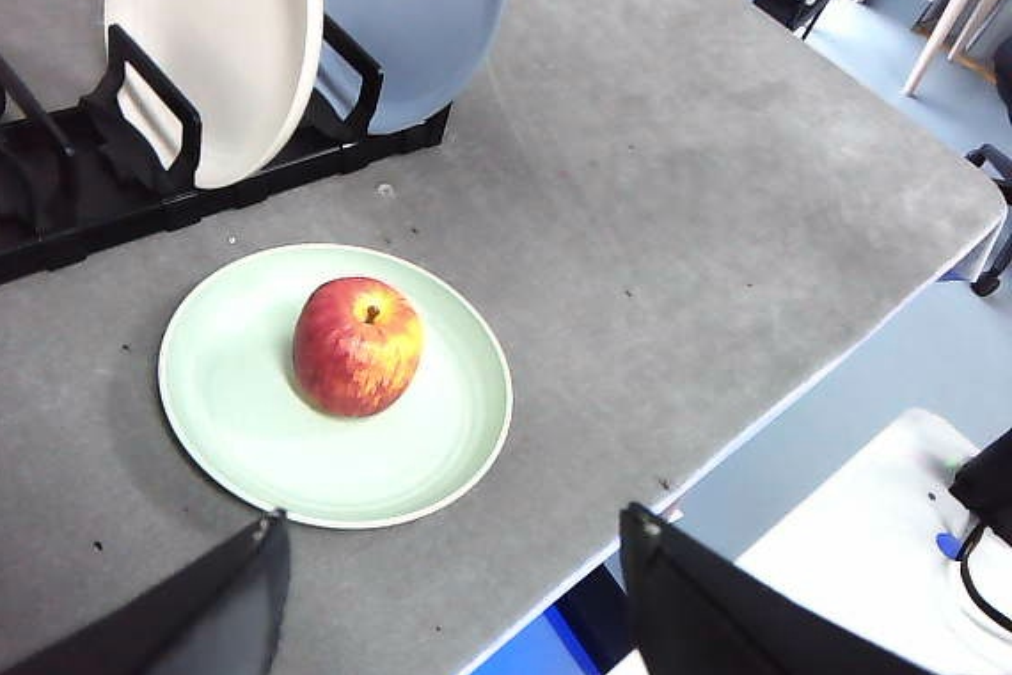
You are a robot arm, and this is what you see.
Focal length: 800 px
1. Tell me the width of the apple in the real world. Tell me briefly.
About 0.07 m.
